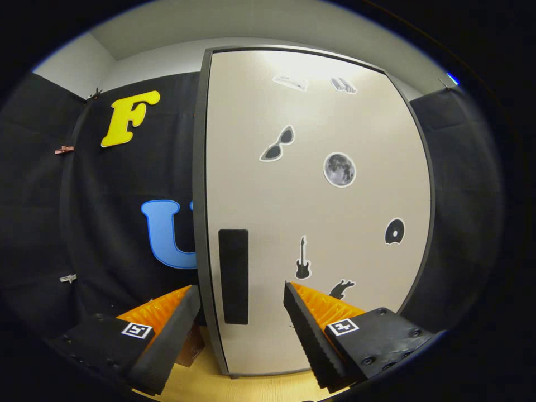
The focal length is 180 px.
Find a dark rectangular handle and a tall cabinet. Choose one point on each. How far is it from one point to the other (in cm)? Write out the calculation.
Dark rectangular handle: pixel (234, 276), depth: about 20.7 cm
Tall cabinet: pixel (320, 212), depth: about 20.1 cm
Difference across the image: about 13.5 cm
Depth difference = 20.7 - 20.1 = 0.6 cm
Straight-line distance = sqrt(difference across the image^2 + depth difference^2) = sqrt(13.5^2 + 0.6^2) = 13.5 cm
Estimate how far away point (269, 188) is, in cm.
20.4
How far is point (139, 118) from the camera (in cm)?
61.3
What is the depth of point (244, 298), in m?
0.208
